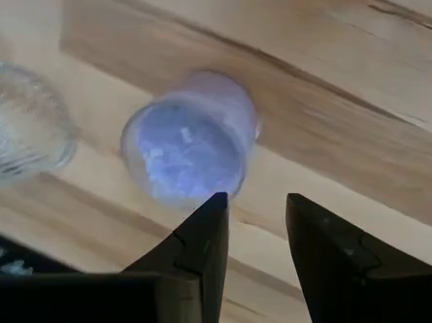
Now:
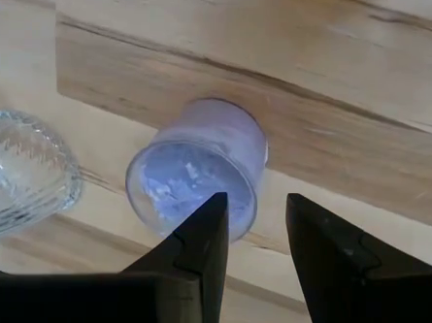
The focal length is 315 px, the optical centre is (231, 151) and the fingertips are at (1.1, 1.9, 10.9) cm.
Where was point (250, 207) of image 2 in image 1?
[237, 175]
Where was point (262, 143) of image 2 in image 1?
[255, 118]
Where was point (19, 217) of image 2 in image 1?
[10, 169]
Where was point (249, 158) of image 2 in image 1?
[241, 129]
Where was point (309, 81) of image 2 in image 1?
[308, 65]
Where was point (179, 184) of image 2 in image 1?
[172, 148]
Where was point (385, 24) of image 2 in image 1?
[383, 15]
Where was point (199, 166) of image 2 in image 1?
[194, 131]
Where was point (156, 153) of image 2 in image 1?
[154, 114]
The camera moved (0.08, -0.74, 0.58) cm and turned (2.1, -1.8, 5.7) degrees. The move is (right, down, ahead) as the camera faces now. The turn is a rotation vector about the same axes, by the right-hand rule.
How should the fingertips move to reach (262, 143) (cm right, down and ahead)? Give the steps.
Same point in image 1: (255, 118)
Lens distortion: small
With the camera's turn undone = (255, 118) rotated by (-2.1, 1.8, -5.7) degrees = (262, 127)
Shift in y = 127 - 143 = -16 px
Pixels from centre = 127 - 151 = -24 px
Depth = (focal length · move down - pixels from centre · move ahead) / shift = (315 · (-0.74) - (-24) · 0.58) / (-16) = (-233.1 - (-13.92)) / (-16) = -219.18 / (-16) = 13.7 cm
Right of the camera = (x - centre x) · depth / focal length = (262 - 231) · 13.7 / 315 = 1.3 cm
Down from the camera = (y - centre y) · depth / focal length = (143 - 151) · 13.7 / 315 = -0.3 cm
Offset = (right, down, depth) - fingertips = (1.3, -0.3, 13.7) - (1.1, 1.9, 10.9) = (0.2, -2.2, 2.8) cm
Would the fingertips close on that exact spot? no
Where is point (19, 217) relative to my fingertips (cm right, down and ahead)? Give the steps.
Same point in image 1: (10, 169)
Lens distortion: small
With the camera's turn undone = (10, 169) rotated by (-2.1, 1.8, -5.7) degrees = (27, 201)
Shift in y = 201 - 217 = -16 px
Pixels from centre = 201 - 151 = 50 px
Depth = (focal length · move down - pixels from centre · move ahead) / shift = (315 · (-0.74) - 50 · 0.58) / (-16) = (-233.1 - 29) / (-16) = -262.1 / (-16) = 16.4 cm
Right of the camera ≈ -11.2 cm
Down from the camera ≈ 3.5 cm
Offset = (right, down, depth) - fingertips = (-11.2, 3.5, 16.4) - (1.1, 1.9, 10.9) = (-12.3, 1.6, 5.5) cm
Would the fingertips close on that exact spot? no
